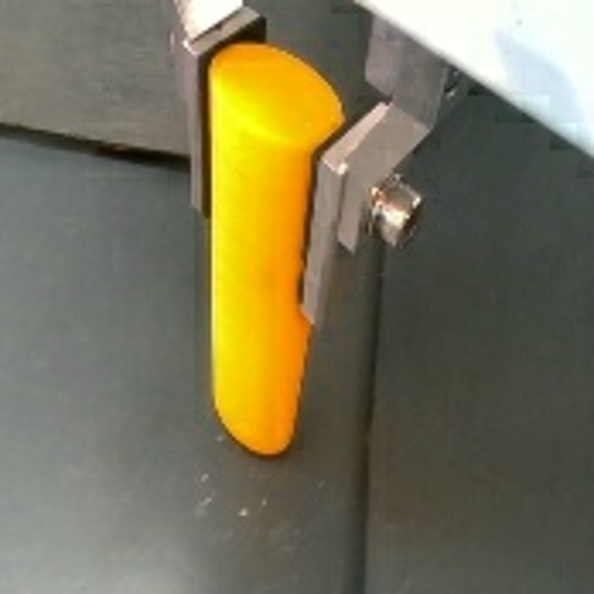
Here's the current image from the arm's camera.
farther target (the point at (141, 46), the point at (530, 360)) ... point at (141, 46)
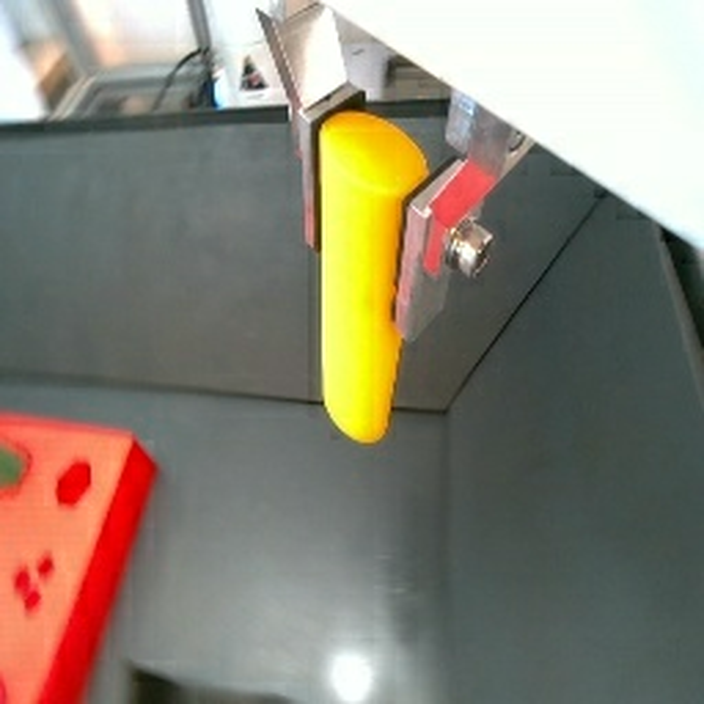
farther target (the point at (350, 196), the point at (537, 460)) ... point at (537, 460)
